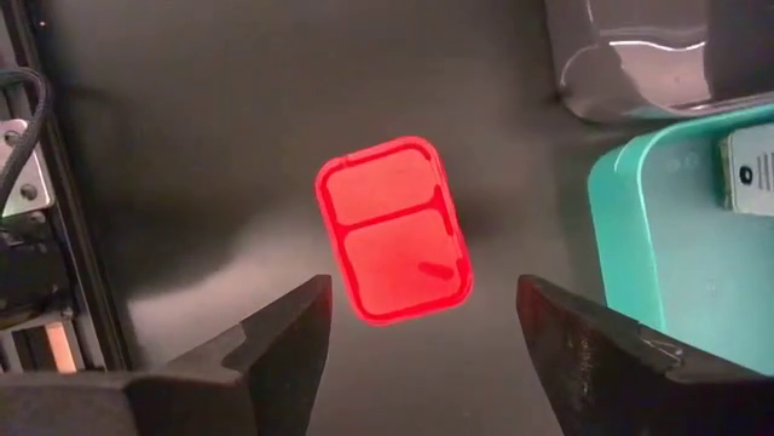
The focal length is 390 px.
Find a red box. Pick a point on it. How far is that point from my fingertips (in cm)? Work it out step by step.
Where the fingertips would meet: pixel (426, 290), depth ≈ 11.0 cm
Red box: pixel (393, 230), depth ≈ 14.5 cm
Ahead = object depth − fingertip depth = 14.5 − 11.0 = 3.5 cm
Right of the fingertips ≈ -0.9 cm
Down from the fingertips ≈ -1.6 cm
Straight-line distance = √(ahead² + right² + down²) = √(3.5² + (-0.9)² + (-1.6)²) = 4.0 cm
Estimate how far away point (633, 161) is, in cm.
15.1
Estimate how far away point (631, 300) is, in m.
0.174
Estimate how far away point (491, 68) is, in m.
0.212
